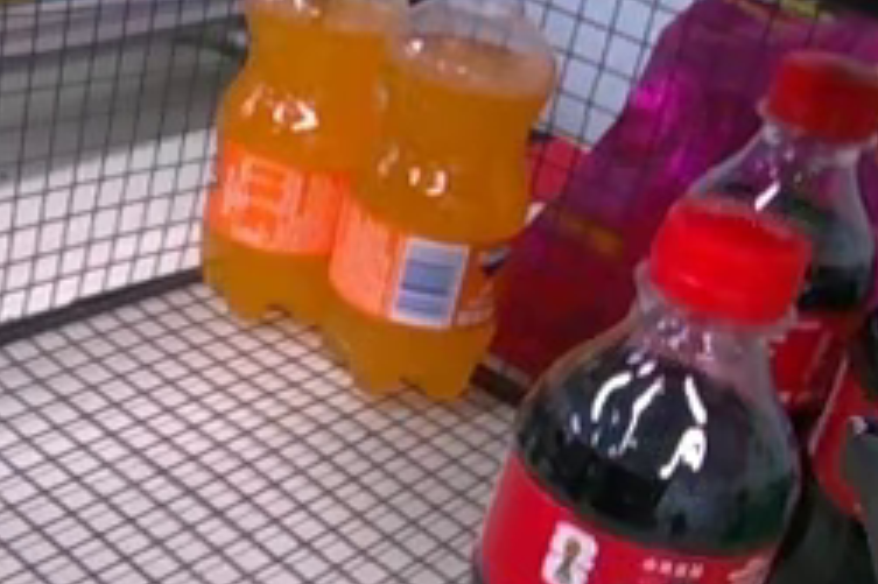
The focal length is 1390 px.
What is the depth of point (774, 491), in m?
0.281
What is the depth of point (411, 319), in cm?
45.5
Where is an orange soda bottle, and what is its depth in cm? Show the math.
Pixel: (442, 201)
Endpoints: (381, 142), (526, 182)
Span in pixels = √((526 - 381)² + (182 - 142)²) = 150 px
Real span ≈ 4.9 cm
Distance = focal length · real span / span in pixels = 1390 · 4.9 / 150 = 45.4 cm
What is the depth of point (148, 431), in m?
0.443
